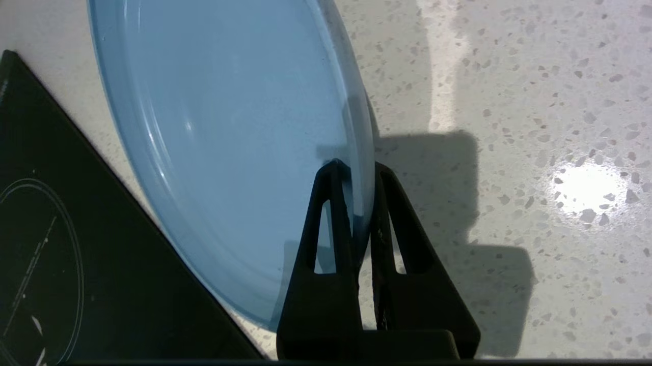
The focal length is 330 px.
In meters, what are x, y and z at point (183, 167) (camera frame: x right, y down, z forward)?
(-0.092, -0.013, 0.211)

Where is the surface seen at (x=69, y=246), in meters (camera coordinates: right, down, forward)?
(-0.224, 0.052, 0.285)

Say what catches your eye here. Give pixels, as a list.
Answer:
- light blue plate (229, 153)

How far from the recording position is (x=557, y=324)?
0.130 meters

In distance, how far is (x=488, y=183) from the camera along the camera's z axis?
141 millimetres

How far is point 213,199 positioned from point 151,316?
0.110 m

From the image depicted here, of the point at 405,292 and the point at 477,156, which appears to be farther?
the point at 477,156

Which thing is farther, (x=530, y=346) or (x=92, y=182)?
(x=92, y=182)

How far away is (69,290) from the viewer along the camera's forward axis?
287 millimetres

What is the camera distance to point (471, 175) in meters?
0.144

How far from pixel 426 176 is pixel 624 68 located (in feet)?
0.265

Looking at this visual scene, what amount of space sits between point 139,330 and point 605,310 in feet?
0.917

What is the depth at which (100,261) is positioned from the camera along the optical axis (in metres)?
0.266

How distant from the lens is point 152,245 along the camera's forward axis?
9.37 inches

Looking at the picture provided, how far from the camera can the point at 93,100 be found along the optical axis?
0.917ft

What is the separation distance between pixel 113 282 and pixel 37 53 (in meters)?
0.252

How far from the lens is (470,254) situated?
0.144 meters

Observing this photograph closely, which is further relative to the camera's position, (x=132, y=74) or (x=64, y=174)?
(x=64, y=174)
